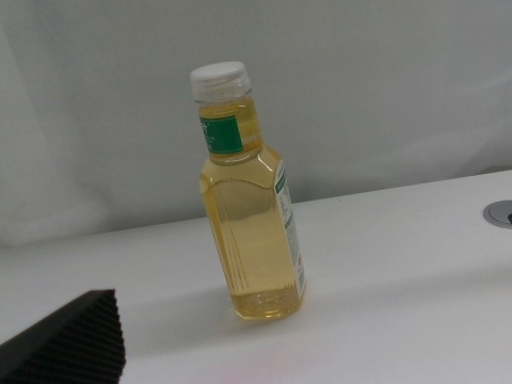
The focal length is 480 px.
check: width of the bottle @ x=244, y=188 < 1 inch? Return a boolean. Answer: false
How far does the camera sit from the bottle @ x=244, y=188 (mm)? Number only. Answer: 333
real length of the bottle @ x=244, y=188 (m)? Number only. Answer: 0.203
